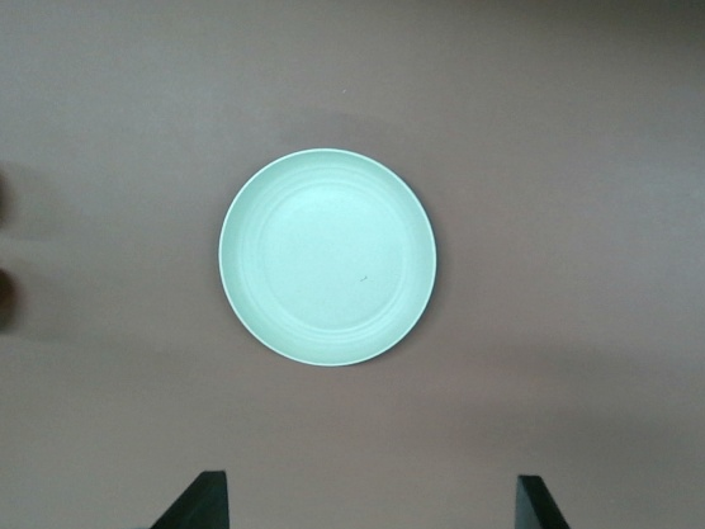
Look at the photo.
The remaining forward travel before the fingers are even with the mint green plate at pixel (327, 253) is 37.8cm.
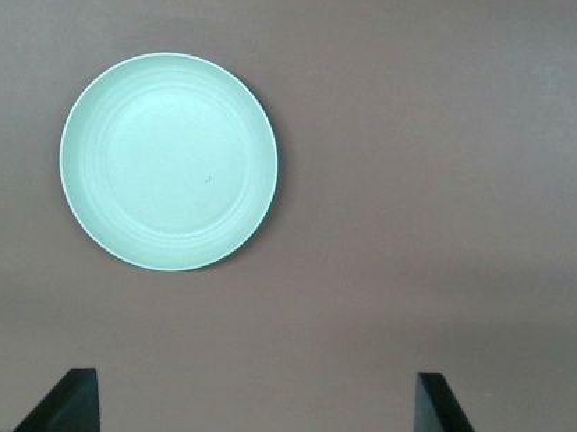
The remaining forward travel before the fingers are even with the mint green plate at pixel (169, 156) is 42.1cm.
